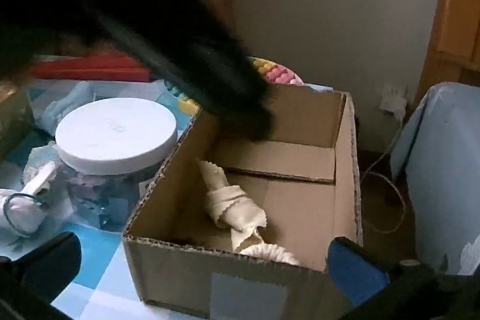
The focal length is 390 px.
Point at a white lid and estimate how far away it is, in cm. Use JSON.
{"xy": [114, 136], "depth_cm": 28.3}
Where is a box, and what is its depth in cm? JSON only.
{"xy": [300, 176], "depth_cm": 35.1}
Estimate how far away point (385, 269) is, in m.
0.100
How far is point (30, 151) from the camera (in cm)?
35.5
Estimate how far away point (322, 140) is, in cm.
38.5
